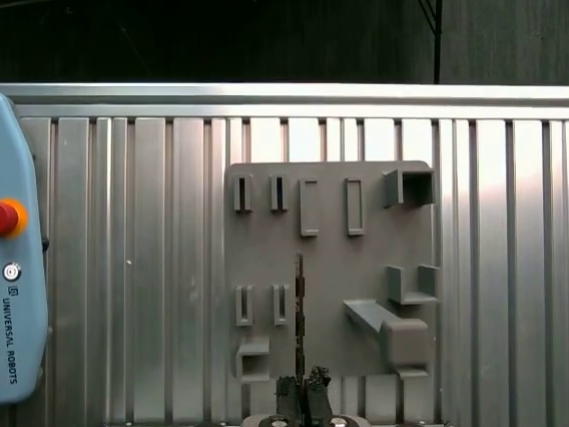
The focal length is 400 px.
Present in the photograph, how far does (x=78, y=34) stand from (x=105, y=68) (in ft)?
0.46

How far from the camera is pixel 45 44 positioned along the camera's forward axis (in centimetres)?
123.3

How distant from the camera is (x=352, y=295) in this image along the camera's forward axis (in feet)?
1.32

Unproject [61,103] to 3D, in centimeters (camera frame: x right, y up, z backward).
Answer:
(-23.2, 11.4, -40.8)

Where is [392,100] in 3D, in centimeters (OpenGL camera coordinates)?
(11.3, 11.8, -42.5)

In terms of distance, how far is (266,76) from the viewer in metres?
1.25

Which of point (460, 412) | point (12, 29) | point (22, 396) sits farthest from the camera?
point (12, 29)

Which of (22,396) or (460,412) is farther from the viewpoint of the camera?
(460,412)

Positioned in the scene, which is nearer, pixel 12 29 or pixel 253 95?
pixel 253 95

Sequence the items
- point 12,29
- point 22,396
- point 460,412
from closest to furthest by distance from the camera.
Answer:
1. point 22,396
2. point 460,412
3. point 12,29

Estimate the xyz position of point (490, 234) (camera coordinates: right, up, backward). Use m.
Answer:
(0.214, -0.022, -0.417)

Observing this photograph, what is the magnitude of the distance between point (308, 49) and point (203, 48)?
12.82 inches

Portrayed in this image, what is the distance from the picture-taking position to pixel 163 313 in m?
0.40

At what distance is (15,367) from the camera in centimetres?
35.1

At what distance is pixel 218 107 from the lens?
0.41m

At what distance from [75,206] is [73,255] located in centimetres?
4.9

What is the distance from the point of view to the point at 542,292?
16.36 inches

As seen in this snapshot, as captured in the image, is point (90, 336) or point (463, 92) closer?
point (90, 336)

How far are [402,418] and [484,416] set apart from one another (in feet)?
0.28

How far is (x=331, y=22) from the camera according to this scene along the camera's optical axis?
4.176 ft

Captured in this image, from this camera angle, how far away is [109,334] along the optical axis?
15.50 inches

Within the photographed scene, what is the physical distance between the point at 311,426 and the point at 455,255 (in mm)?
336

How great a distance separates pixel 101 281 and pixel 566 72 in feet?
4.97
